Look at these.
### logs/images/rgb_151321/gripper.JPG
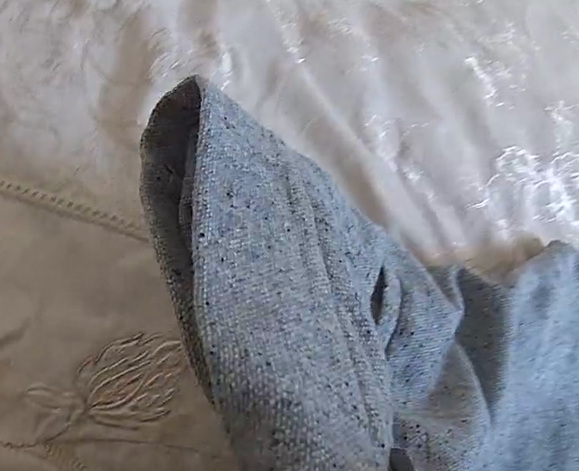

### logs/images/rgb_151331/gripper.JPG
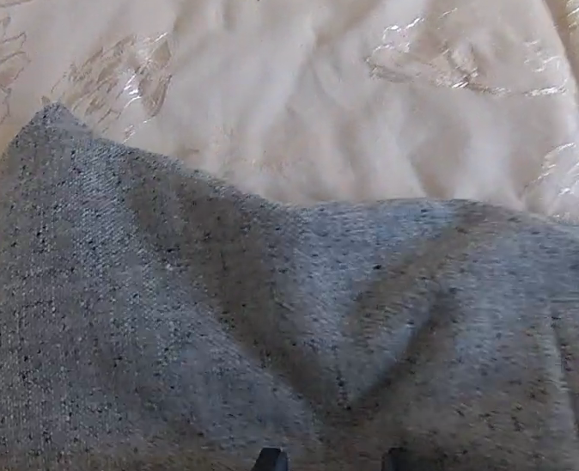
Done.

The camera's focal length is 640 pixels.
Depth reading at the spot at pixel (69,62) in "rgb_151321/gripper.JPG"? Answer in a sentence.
I'd say 29.4 centimetres.

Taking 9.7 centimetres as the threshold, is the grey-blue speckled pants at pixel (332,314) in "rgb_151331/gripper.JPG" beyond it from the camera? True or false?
True.

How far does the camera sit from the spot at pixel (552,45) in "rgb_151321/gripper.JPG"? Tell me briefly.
Close to 47.3 centimetres.

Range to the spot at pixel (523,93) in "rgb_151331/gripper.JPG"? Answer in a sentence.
It's roughly 23.9 centimetres from the lens.

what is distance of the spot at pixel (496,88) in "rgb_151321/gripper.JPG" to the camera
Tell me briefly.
41.4 centimetres.

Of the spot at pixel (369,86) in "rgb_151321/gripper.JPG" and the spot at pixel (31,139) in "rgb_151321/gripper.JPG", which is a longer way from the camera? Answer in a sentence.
It would be the spot at pixel (369,86) in "rgb_151321/gripper.JPG".

